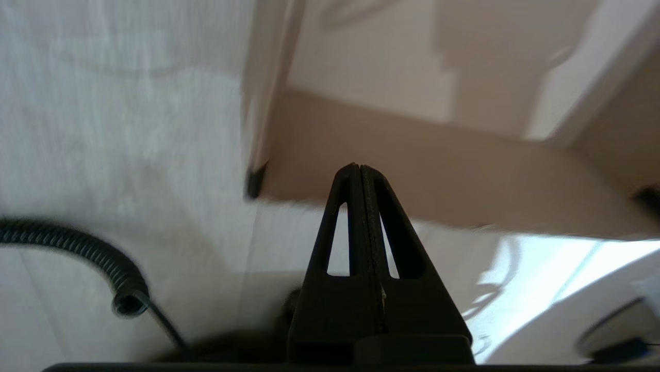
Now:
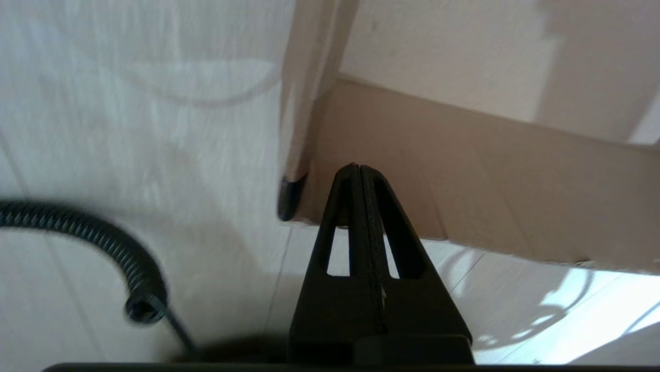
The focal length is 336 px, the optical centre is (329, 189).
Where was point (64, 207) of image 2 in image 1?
[42, 223]
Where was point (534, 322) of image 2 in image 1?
[475, 300]
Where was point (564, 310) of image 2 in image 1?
[499, 286]
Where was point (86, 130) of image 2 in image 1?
[65, 153]
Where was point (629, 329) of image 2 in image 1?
[556, 297]
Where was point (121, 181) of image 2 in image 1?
[98, 196]
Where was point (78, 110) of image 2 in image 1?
[58, 136]
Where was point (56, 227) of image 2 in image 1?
[36, 241]
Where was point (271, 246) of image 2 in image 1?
[238, 247]
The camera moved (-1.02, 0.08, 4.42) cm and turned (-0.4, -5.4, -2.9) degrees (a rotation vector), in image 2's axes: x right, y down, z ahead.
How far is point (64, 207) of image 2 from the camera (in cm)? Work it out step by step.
Match in image 1: (42, 223)
Lens distortion: small
With the camera's turn undone = (42, 223) rotated by (0.4, 5.4, 2.9) degrees = (92, 206)
Disparity in x = 92 - 64 = 28 px
Pixels from centre = 92 - 329 = -237 px
Depth = (focal length * move right - pixels from centre * move ahead) / disparity = (336 * (-1.02) - (-237) * 4.42) / 28 = (-342.72 - (-1047.54)) / 28 = 704.82 / 28 = 25.2 cm
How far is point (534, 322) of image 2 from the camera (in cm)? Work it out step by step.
Match in image 1: (475, 300)
Lens distortion: small
With the camera's turn undone = (475, 300) rotated by (0.4, 5.4, 2.9) degrees = (508, 311)
Disparity in x = 508 - 534 = -26 px
Pixels from centre = 508 - 329 = 179 px
Depth = (focal length * move right - pixels from centre * move ahead) / disparity = (336 * (-1.02) - 179 * 4.42) / (-26) = (-342.72 - 791.18) / (-26) = -1133.9 / (-26) = 43.6 cm
